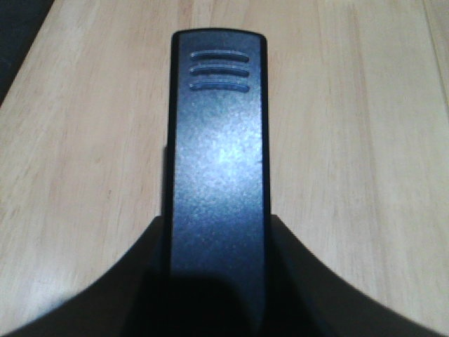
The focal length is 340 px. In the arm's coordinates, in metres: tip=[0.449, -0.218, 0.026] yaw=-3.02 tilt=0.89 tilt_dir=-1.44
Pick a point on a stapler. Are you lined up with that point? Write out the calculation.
Stapler: at (219, 140)
Going straight down, the gripper lands at: (216, 241)
Error right in the image ~ 0.000 m
Error up in the image ~ 0.020 m
Image right, in the arm's axes = (cos(yaw), sin(yaw)) = (cos(-3.02), sin(-3.02)) = (-0.993, -0.121)
Image up, in the arm's axes = (-sin(yaw), cos(yaw)) = (0.121, -0.993)
Move = error right * image right + error up * image up = 0.000 * (-0.993, -0.121) + 0.020 * (0.121, -0.993) = (0.002, -0.020) m
Target = tip + move = (0.449, -0.218) + (0.002, -0.020) = (0.451, -0.238) m
Distance to move = sqrt(0.002**2 + (-0.020)**2) = 0.02010 m
Lined up (within 0.02 m)? 0.02010 >= 0.02, so no
